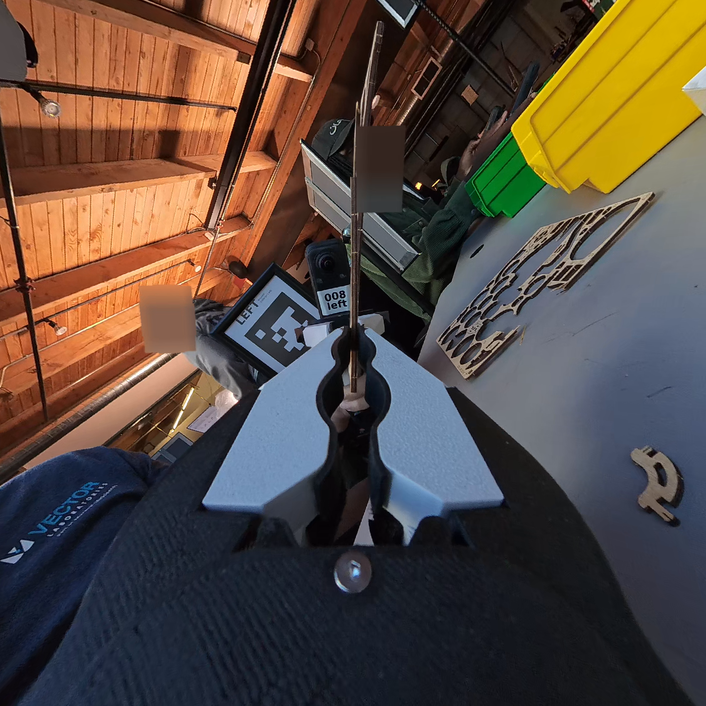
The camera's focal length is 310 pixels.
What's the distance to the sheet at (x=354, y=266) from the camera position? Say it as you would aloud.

fourteen centimetres

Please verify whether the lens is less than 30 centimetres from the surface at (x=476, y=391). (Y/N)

Y

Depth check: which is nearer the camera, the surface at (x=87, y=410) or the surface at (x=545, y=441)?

the surface at (x=545, y=441)

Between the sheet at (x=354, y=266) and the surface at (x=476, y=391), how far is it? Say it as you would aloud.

sixteen centimetres

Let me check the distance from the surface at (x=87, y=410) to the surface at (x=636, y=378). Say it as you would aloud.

five hundred sixty-one centimetres

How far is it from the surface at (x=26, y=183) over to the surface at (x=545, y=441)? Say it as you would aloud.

three hundred sixty-six centimetres

